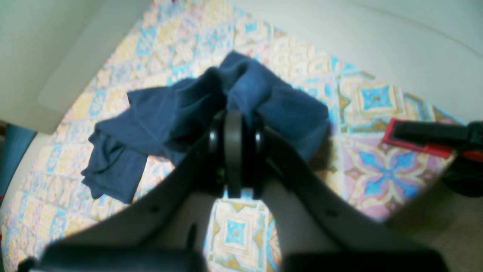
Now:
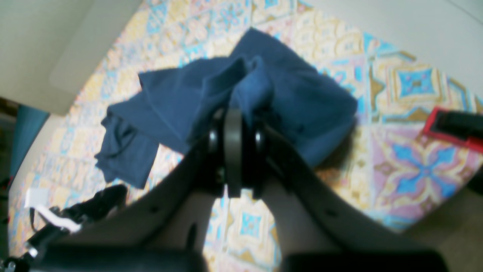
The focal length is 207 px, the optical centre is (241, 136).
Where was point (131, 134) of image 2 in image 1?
[119, 150]
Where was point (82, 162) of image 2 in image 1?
[69, 179]
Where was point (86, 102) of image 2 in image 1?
[74, 120]
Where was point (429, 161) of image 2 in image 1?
[390, 166]
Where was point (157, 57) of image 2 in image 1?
[145, 77]
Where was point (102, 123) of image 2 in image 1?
[89, 140]
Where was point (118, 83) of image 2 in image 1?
[107, 101]
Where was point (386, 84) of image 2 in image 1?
[351, 99]
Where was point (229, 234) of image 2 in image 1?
[215, 243]
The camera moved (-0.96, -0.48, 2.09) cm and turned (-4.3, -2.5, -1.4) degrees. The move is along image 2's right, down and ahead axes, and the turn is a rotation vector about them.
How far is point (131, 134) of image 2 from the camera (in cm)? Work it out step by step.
Match in image 1: (119, 150)
Lens distortion: small
With the camera's turn undone = (119, 150) rotated by (4.3, 2.5, 1.4) degrees = (131, 131)
Parallax in y = 131 - 134 = -3 px, too small to triangulate
Depth ≈ 45.9 cm
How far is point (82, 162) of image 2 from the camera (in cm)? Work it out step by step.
Match in image 1: (69, 179)
Lens distortion: small
With the camera's turn undone = (69, 179) rotated by (4.3, 2.5, 1.4) degrees = (85, 158)
Parallax in y = 158 - 162 = -4 px, too small to triangulate
Depth ≈ 54.9 cm
